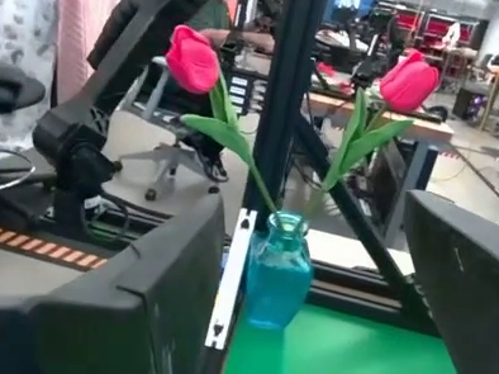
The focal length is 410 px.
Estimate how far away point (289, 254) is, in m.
0.444
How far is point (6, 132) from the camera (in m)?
2.583
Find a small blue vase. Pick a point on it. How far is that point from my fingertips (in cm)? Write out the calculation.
Where the fingertips would meet: at (308, 212), depth ≈ 10.9 cm
Small blue vase: at (279, 266), depth ≈ 43.8 cm
Forward = object depth - fingertip depth = 43.8 - 10.9 = 32.9 cm
Right of the fingertips ≈ 0.1 cm
Down from the fingertips ≈ 11.4 cm
Distance = √(forward² + right² + down²) = √(32.9² + 0.1² + 11.4²) = 34.8 cm
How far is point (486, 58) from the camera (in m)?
4.840
